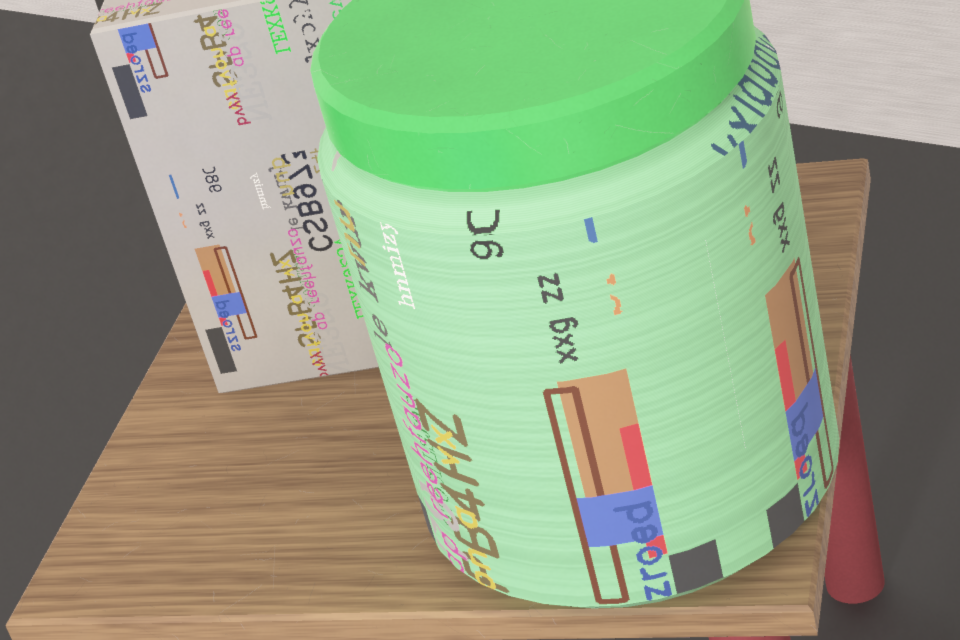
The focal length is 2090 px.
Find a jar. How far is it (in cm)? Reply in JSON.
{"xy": [582, 284], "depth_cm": 35.8}
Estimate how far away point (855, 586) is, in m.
0.577
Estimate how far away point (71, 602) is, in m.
0.447
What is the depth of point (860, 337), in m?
0.682
